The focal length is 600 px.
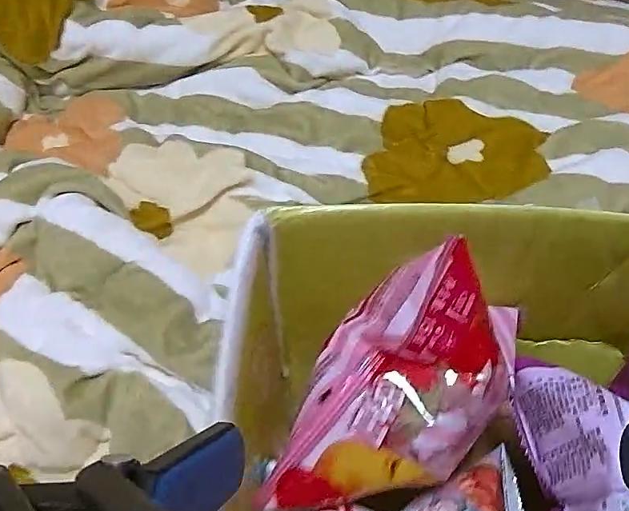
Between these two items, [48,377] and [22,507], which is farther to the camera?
[48,377]

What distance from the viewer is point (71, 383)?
495 millimetres

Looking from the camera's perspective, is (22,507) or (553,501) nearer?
(22,507)

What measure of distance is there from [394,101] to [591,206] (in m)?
0.324

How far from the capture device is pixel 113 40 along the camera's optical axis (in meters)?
0.856

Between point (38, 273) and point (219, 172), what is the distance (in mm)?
243

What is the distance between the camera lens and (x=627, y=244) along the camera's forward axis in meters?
0.250

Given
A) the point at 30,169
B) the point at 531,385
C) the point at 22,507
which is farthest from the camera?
the point at 30,169

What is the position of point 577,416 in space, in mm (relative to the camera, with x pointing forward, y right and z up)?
(220, 106, -66)

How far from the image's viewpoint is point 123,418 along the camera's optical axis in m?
0.493

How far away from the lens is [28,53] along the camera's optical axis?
2.773 feet

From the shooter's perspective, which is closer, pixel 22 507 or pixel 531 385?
pixel 22 507

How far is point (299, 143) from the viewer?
0.774 metres

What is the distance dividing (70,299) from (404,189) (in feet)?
1.344

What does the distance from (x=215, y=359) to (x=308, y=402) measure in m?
0.340

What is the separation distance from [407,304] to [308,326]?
8.0cm

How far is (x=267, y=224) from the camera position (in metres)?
0.233

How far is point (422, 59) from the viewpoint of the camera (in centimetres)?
92.1

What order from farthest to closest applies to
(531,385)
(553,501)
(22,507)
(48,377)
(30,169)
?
1. (30,169)
2. (48,377)
3. (531,385)
4. (553,501)
5. (22,507)

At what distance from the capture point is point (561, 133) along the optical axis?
2.498 feet

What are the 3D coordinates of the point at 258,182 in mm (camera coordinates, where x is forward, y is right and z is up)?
(692, -67, 84)

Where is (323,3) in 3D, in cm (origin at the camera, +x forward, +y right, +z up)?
(96.1, 0.2, 43.1)

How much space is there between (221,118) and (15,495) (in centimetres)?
75.5
